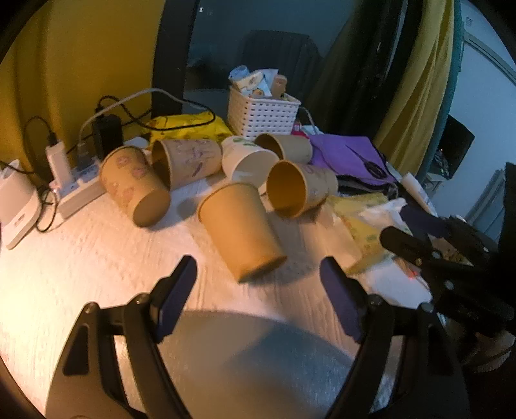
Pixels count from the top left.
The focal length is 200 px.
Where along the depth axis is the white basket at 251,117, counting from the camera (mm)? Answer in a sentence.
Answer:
The estimated depth of the white basket at 251,117 from the camera is 275 mm.
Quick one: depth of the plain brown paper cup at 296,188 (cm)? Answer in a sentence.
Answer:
Looking through the camera, the plain brown paper cup at 296,188 is about 23.4 cm away.
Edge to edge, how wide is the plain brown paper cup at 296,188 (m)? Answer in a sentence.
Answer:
Edge to edge, the plain brown paper cup at 296,188 spans 0.081 m.
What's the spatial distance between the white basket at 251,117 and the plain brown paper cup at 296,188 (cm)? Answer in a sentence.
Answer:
distance from the white basket at 251,117 to the plain brown paper cup at 296,188 is roughly 13.2 cm
